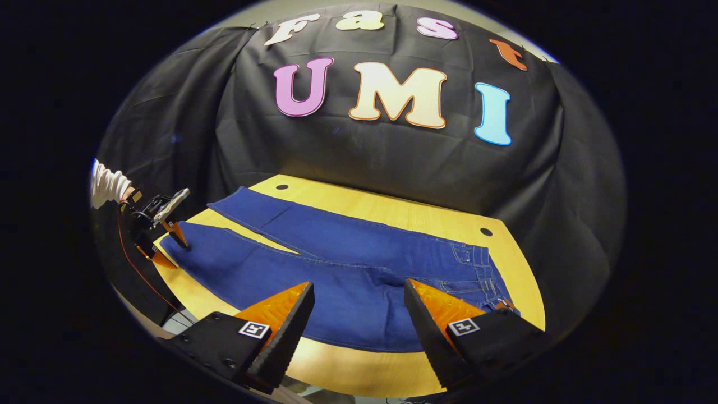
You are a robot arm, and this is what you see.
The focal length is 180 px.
the point at 366,167 or the worktop near 392,216 in front ... The worktop near 392,216.
line length the worktop near 392,216 to the point at 320,339 ... 455 millimetres.
measured depth of the point at 406,77 ... 472 millimetres.
closer to camera (the point at 335,100 vs the point at 320,339) ... The point at 320,339.
the point at 282,244 rearward offset from the point at 410,300 ... 277 millimetres.
